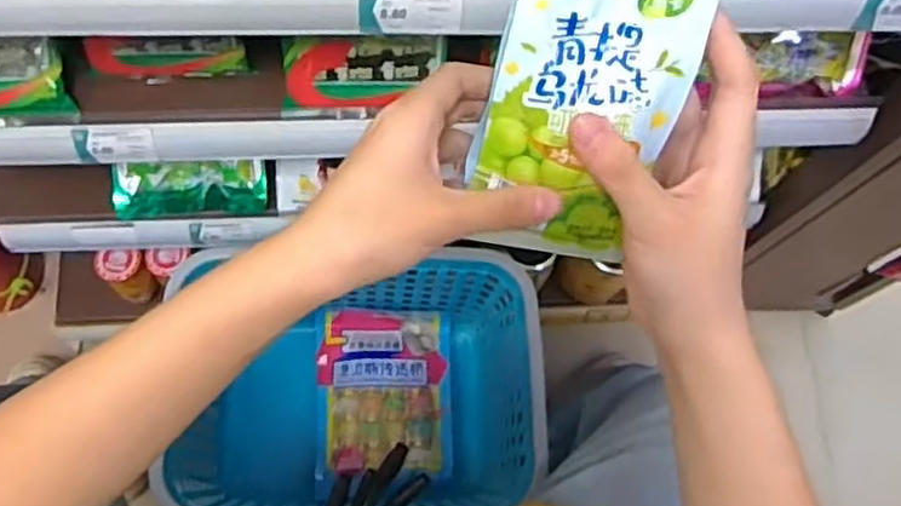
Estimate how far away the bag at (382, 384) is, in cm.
98.3
